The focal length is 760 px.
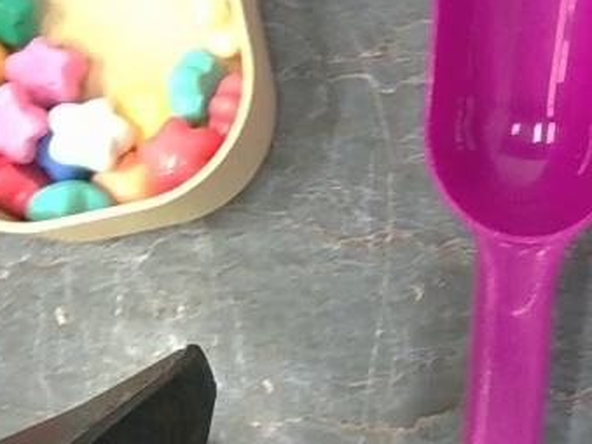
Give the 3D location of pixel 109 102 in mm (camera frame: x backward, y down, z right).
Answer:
(-248, -36, -55)

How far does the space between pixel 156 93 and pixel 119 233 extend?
46mm

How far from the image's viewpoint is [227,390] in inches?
9.87

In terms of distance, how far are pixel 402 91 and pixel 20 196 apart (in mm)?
124

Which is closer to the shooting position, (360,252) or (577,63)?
(577,63)

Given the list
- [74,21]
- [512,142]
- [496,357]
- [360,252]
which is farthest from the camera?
[74,21]

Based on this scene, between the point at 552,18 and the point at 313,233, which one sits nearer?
the point at 552,18

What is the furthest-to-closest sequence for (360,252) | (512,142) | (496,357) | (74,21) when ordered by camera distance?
(74,21) → (360,252) → (512,142) → (496,357)

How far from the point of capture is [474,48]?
21.7 cm

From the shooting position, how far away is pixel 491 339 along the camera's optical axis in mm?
200

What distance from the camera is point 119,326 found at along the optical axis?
260 mm

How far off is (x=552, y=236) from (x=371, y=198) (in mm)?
74

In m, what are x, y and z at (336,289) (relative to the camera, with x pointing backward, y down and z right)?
(-0.249, 0.022, 0.014)

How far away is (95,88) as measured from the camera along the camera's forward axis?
0.27m

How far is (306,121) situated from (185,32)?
1.90 inches

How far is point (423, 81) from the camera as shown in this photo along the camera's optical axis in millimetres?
254

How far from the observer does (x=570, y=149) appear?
216mm

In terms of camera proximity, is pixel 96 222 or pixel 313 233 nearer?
pixel 96 222

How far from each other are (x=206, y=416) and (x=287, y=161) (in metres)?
0.12

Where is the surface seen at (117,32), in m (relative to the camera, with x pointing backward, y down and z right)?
(-0.268, -0.062, -0.056)

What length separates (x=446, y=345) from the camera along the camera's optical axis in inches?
9.43

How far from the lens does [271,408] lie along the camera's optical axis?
247 mm
